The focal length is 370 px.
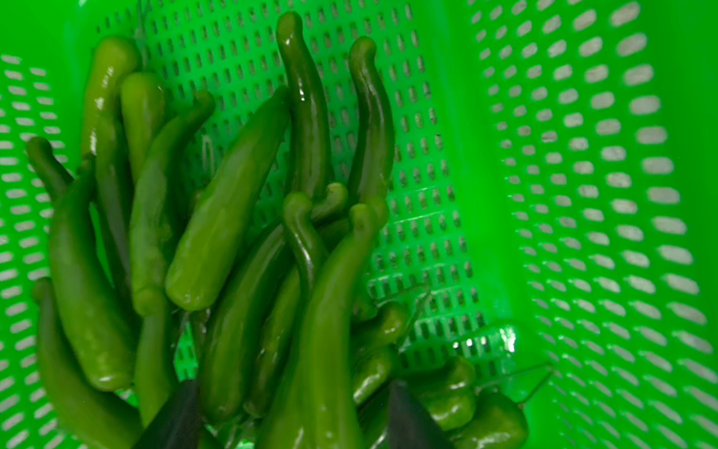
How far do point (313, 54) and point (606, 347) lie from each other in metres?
0.160

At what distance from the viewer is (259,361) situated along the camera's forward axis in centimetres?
14.2

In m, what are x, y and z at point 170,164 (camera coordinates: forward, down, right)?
(0.152, -0.025, -0.085)

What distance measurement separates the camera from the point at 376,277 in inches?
7.35

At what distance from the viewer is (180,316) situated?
138 mm

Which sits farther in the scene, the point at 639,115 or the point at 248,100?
the point at 248,100

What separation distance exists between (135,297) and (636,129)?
0.551 feet

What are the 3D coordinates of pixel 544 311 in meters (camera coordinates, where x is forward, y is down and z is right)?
(0.171, 0.033, 0.076)

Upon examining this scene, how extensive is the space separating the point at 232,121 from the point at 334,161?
0.184 feet

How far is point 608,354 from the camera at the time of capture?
0.144m

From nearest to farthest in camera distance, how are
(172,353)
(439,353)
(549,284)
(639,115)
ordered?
(639,115), (172,353), (549,284), (439,353)

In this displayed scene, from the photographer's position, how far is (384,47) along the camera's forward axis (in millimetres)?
172

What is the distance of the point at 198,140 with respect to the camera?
17.5cm

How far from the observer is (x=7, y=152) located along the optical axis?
14.4 centimetres

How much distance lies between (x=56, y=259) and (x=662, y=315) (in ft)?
0.663

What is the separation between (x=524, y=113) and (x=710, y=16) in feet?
0.196

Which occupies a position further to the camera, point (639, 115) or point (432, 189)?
point (432, 189)

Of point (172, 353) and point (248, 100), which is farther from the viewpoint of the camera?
point (248, 100)

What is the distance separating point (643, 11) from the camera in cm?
9.7

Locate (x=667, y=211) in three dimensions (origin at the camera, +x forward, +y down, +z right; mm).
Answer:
(109, -4, 79)

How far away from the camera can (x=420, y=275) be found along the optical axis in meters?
0.187

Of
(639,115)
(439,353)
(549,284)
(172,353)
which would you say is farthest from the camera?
(439,353)

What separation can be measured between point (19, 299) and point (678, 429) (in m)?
0.243
